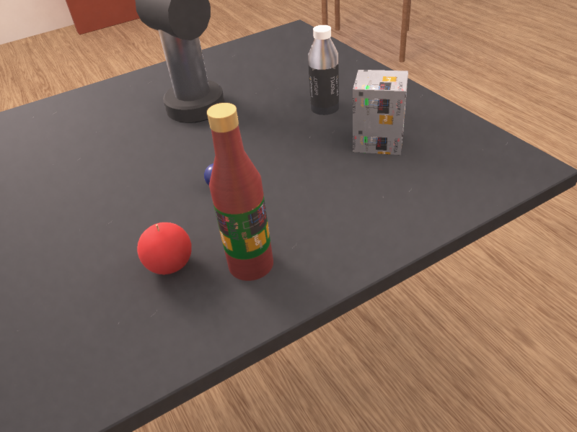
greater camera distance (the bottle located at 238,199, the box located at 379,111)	box
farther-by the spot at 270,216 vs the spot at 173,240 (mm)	104
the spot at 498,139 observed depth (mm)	834
